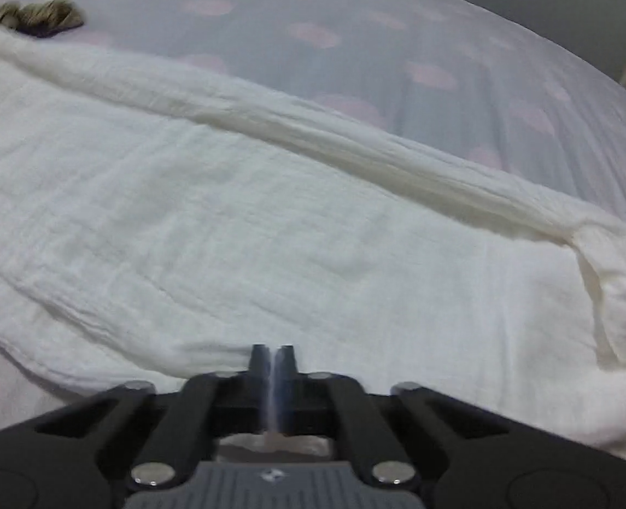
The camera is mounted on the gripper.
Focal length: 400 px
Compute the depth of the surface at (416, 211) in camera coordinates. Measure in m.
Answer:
I'd estimate 0.269 meters.
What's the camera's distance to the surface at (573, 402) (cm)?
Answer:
It's roughly 19.4 centimeters from the lens.
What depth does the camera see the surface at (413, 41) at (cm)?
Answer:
Maybe 48.2 centimeters.
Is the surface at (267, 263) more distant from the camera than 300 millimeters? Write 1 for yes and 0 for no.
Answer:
0
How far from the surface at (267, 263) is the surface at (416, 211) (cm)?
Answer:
Close to 11.6 centimeters.
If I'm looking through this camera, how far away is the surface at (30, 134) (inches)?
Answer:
Around 9.1 inches.
